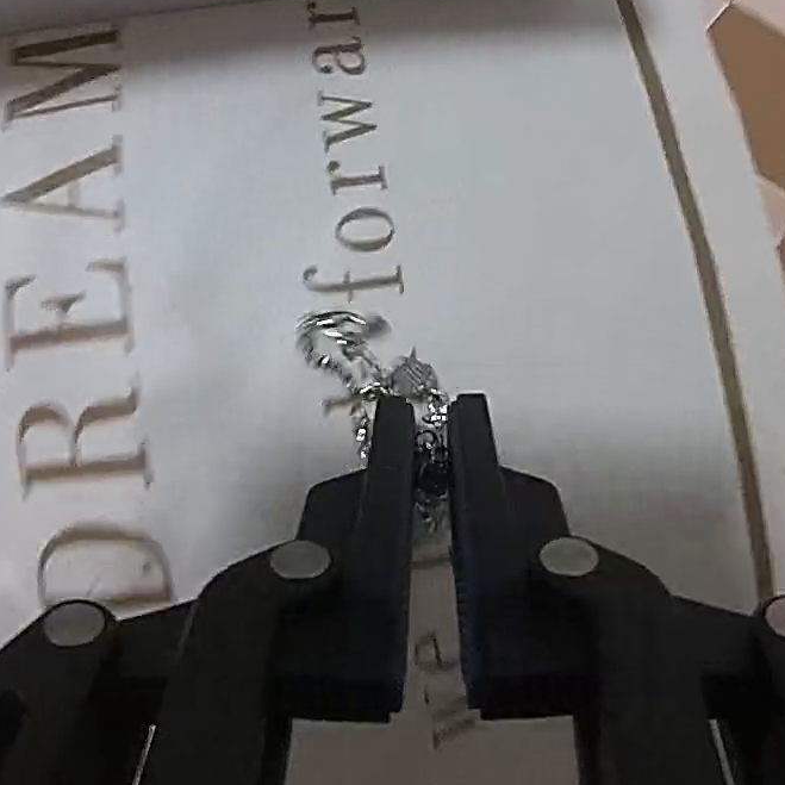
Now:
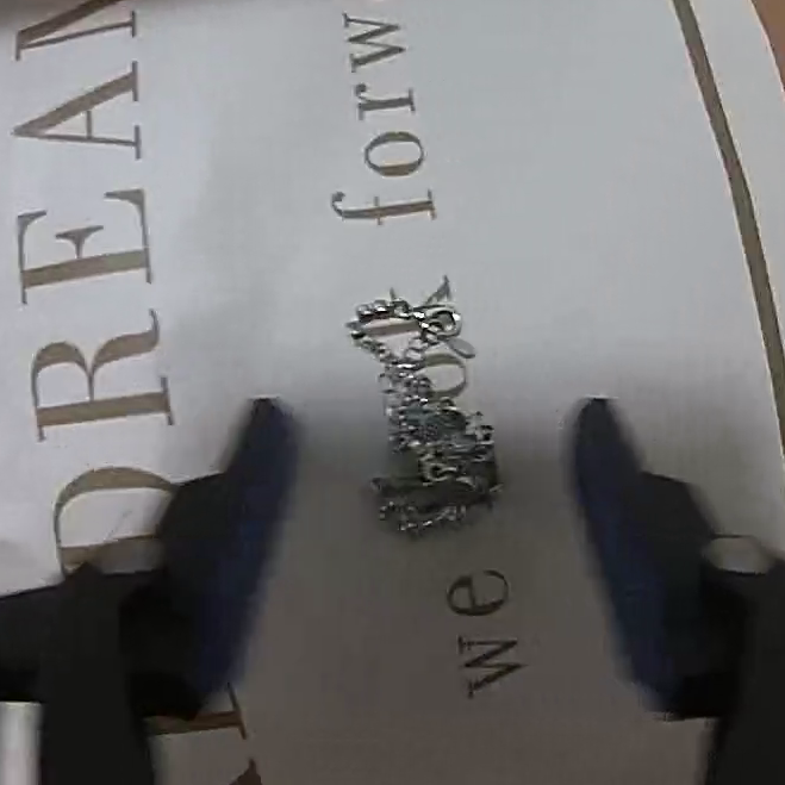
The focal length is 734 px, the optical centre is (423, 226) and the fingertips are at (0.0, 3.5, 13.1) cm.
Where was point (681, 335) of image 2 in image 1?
[646, 403]
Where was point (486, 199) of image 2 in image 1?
[454, 275]
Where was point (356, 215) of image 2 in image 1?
[327, 289]
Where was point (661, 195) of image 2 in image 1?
[626, 268]
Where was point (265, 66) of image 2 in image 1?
[243, 141]
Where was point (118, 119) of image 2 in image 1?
[101, 192]
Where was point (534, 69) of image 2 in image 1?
[502, 145]
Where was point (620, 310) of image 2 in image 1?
[583, 380]
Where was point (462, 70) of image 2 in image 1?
[434, 147]
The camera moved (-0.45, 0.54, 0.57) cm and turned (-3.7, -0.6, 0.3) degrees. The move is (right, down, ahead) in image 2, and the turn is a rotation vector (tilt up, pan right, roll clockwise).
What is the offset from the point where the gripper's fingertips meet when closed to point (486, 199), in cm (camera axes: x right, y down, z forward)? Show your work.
Match in image 1: (454, 275)
Lens distortion: small
With the camera's turn undone = (454, 275) rotated by (3.7, 0.6, -0.3) degrees = (462, 227)
Shift in y = 227 - 199 = 28 px
Pixels from centre = 227 - 226 = 1 px
Depth = (focal length · move down - pixels from centre · move ahead) / shift = (734 · 0.54 - 1 · 0.57) / 28 = (396.36 - 0.57) / 28 = 395.79 / 28 = 14.1 cm
Right of the camera = (x - centre x) · depth / focal length = (486 - 423) · 14.1 / 734 = 1.2 cm
Down from the camera = (y - centre y) · depth / focal length = (199 - 226) · 14.1 / 734 = -0.5 cm
From the fingertips = (right, down, depth) - fingertips = (1.2, -0.5, 14.1) - (0.0, 3.5, 13.1) = (1.2, -4.0, 1.0) cm
If I closed now, would that point be between the fingertips? no
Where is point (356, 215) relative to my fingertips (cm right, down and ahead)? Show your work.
Match in image 1: (327, 289)
Lens distortion: small
With the camera's turn undone = (327, 289) rotated by (3.7, 0.6, -0.3) degrees = (335, 242)
Shift in y = 242 - 215 = 27 px
Pixels from centre = 242 - 226 = 16 px
Depth = (focal length · move down - pixels from centre · move ahead) / shift = (734 · 0.54 - 16 · 0.57) / 27 = (396.36 - 9.12) / 27 = 387.24 / 27 = 14.3 cm
Right of the camera = (x - centre x) · depth / focal length = (356 - 423) · 14.3 / 734 = -1.3 cm
Down from the camera = (y - centre y) · depth / focal length = (215 - 226) · 14.3 / 734 = -0.2 cm
From the fingertips = (right, down, depth) - fingertips = (-1.3, -0.2, 14.3) - (0.0, 3.5, 13.1) = (-1.3, -3.7, 1.2) cm
If I closed now, would that point be between the fingertips? no
